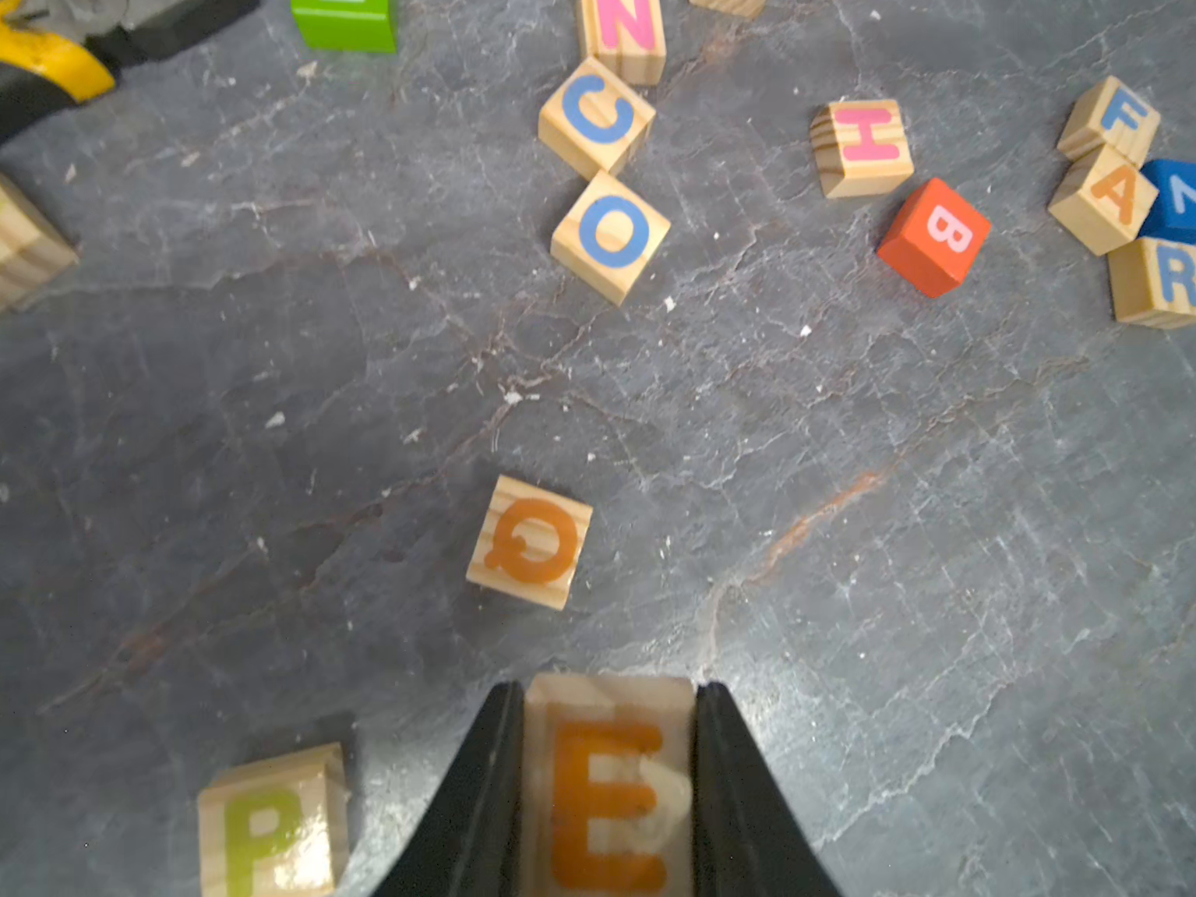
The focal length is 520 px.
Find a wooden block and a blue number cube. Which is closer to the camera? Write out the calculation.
Wooden block: pixel (605, 762), depth ≈ 8.3 cm
Blue number cube: pixel (1182, 220), depth ≈ 21.8 cm
Compare the depths: 8.3 < 21.8
Closer: wooden block
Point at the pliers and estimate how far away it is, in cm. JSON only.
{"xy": [33, 35], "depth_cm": 14.7}
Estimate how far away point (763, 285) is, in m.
0.196
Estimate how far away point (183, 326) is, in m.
0.159
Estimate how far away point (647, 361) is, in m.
0.183
